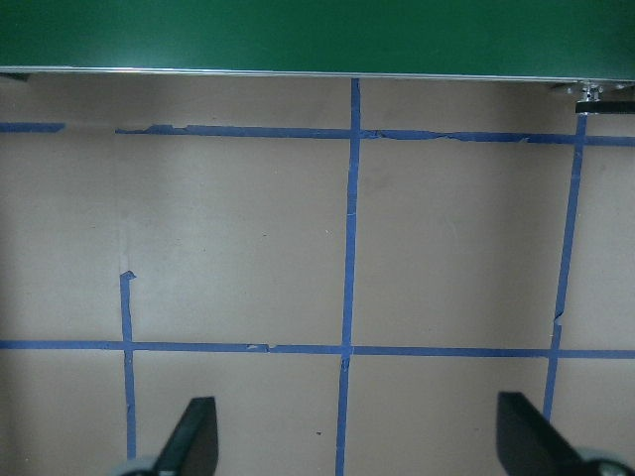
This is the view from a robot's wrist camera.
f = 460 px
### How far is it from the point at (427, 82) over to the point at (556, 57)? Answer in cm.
12.2

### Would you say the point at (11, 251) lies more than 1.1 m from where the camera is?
no

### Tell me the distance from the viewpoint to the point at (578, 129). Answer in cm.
48.7

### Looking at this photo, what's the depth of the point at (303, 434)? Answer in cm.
54.3

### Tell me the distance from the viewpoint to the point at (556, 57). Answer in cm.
40.6

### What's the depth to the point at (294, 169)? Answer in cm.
49.0

